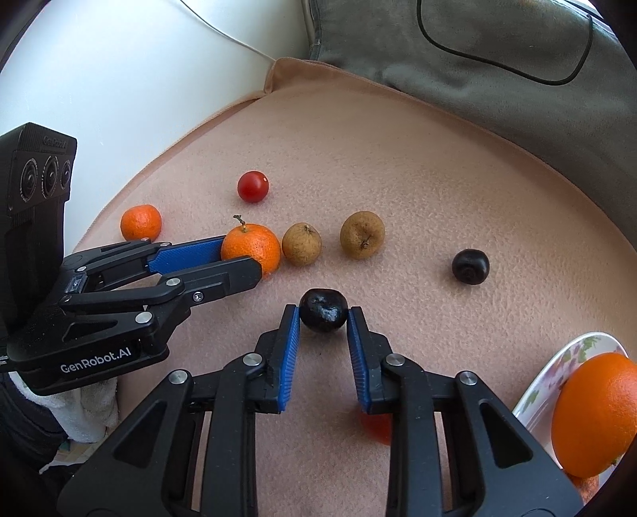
> Would a ruler show the dark fruit @ 323,310 as wider than 1 cm?
yes
> Find the distance between the dark fruit @ 323,310 and the camera.
Depth: 11.4 cm.
